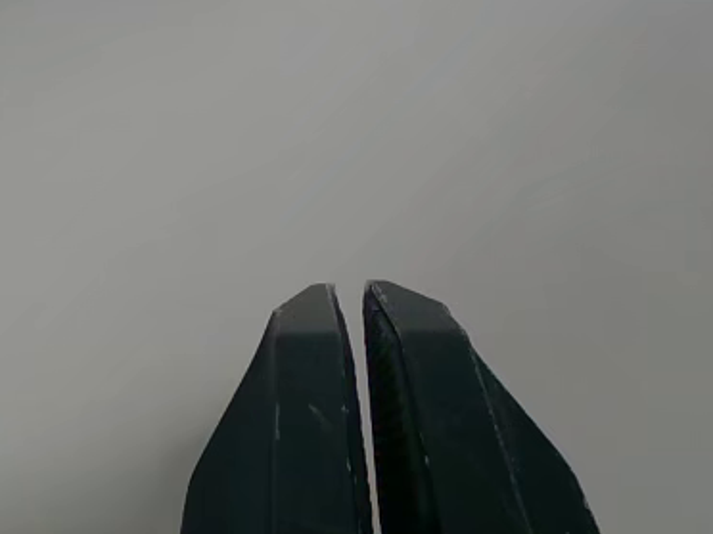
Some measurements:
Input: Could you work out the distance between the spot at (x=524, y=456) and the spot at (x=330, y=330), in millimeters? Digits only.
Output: 23
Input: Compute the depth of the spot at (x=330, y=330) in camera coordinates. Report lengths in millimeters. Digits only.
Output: 80
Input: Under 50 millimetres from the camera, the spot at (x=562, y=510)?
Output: no
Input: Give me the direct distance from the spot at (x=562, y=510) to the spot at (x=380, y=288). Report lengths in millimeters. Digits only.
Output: 34
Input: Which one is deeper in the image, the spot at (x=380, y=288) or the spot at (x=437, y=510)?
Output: spot at (x=380, y=288)
